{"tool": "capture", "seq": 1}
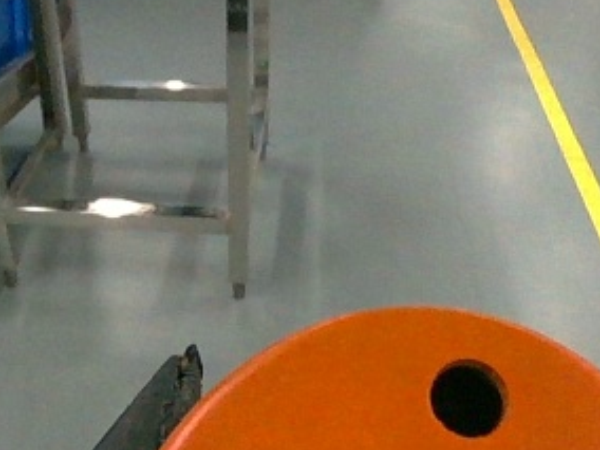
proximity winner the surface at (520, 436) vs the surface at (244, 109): surface at (520, 436)
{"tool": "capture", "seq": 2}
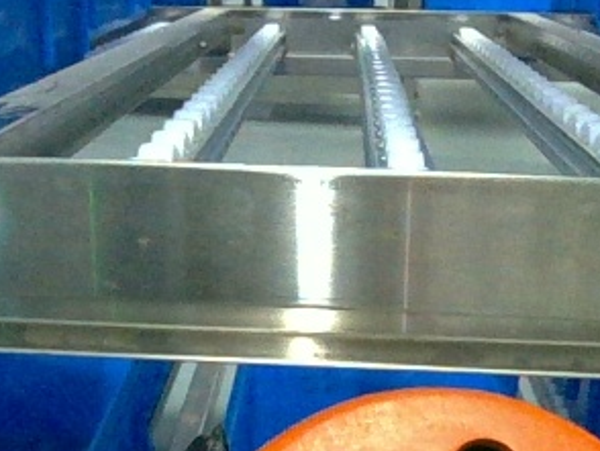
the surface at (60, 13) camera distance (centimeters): 75
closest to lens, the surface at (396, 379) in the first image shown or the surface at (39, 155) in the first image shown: surface at (396, 379) in the first image shown
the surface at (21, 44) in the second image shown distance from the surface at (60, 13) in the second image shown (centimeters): 10
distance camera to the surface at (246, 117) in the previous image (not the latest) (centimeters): 148
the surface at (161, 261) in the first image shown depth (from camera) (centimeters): 181
